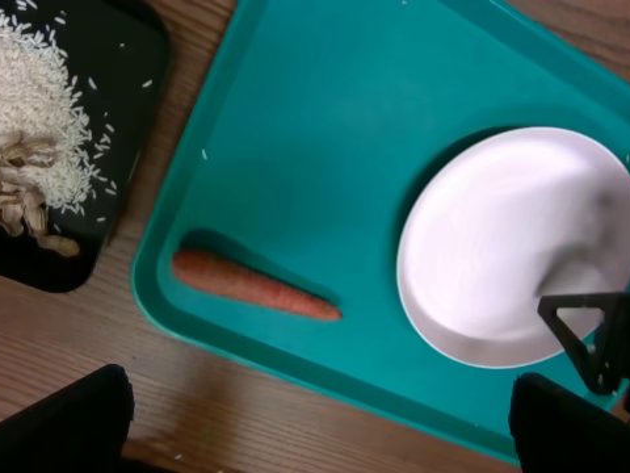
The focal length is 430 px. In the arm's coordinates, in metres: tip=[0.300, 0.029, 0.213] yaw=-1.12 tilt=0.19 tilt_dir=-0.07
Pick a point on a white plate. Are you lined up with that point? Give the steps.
White plate: pixel (524, 229)
Spot straight below the gripper: (292, 198)
Error right in the picture ≈ 0.175 m
Error up in the picture ≈ -0.024 m
Picture right, in the arm's axes = (cos(yaw), sin(yaw)) = (cos(-1.12), sin(-1.12)) = (0.436, -0.900)
Picture up, in the arm's axes = (-sin(yaw), cos(yaw)) = (0.900, 0.436)
Move = error right × picture right + error up × picture up = 0.175 × (0.436, -0.900) + (-0.024) × (0.900, 0.436) = (0.055, -0.168) m
New position = tip + move = (0.300, 0.029) + (0.055, -0.168) = (0.355, -0.139) m
Distance to move = √(0.055² + (-0.168)²) = 0.177 m
Lined up (within 0.02 m)? 0.177 ≥ 0.02, so no
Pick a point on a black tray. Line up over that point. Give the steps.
Black tray: pixel (106, 24)
Spot straight below the gripper: (292, 198)
Error right in the picture ≈ -0.114 m
Error up in the picture ≈ 0.109 m
Picture right, in the arm's axes = (cos(yaw), sin(yaw)) = (cos(-1.12), sin(-1.12)) = (0.436, -0.900)
Picture up, in the arm's axes = (-sin(yaw), cos(yaw)) = (0.900, 0.436)
Move = error right × picture right + error up × picture up = -0.114 × (0.436, -0.900) + 0.109 × (0.900, 0.436) = (0.048, 0.150) m
New position = tip + move = (0.300, 0.029) + (0.048, 0.150) = (0.348, 0.179) m
Distance to move = √(0.048² + 0.150²) = 0.157 m
Lined up to begin with (within 0.02 m)? 0.157 ≥ 0.02, so no
